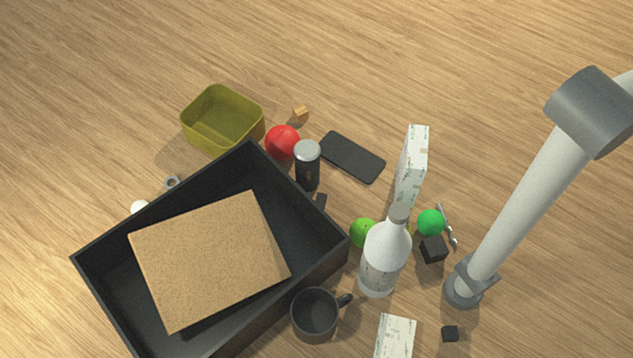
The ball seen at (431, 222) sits 955 mm from the camera.
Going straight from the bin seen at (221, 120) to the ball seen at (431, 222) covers 542 mm.
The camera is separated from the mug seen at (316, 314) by 910 mm.
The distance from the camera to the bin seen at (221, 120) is 1144 mm.
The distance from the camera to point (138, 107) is 1166 mm.
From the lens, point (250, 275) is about 898 mm away.
